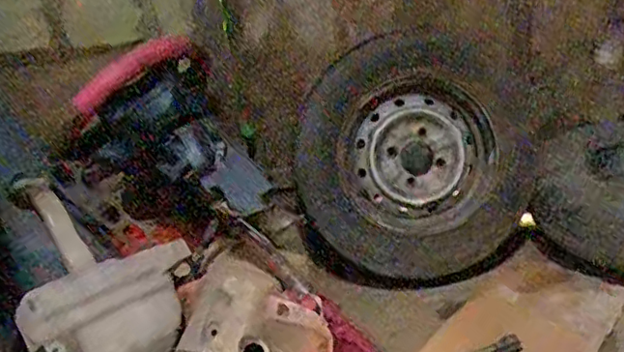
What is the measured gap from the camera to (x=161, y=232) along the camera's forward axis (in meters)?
0.998

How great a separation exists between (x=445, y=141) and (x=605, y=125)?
39.8 cm

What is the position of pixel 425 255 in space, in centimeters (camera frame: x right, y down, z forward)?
(25.6, 18.0, 136.9)

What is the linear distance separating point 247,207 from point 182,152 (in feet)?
0.887

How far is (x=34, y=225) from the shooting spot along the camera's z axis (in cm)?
77.7

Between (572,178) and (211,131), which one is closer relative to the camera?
(211,131)

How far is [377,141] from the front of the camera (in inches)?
52.06

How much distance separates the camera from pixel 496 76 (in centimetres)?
139.6

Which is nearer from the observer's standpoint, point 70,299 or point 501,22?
point 70,299

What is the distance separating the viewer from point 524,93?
1.404 metres

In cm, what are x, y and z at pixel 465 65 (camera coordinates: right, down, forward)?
(34.6, -25.0, 137.2)

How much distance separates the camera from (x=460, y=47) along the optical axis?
53.42 inches

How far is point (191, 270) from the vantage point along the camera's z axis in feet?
3.550

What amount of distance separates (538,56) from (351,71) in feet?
1.572

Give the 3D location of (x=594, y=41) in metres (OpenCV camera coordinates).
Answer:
(0.653, -0.311, 1.401)

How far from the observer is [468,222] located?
1.386 meters

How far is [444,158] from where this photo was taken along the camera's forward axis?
53.45 inches

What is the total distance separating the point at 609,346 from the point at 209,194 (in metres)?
0.809

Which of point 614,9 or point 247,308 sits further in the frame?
point 614,9

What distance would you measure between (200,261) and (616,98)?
1023 millimetres

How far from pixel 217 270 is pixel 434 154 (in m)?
0.540
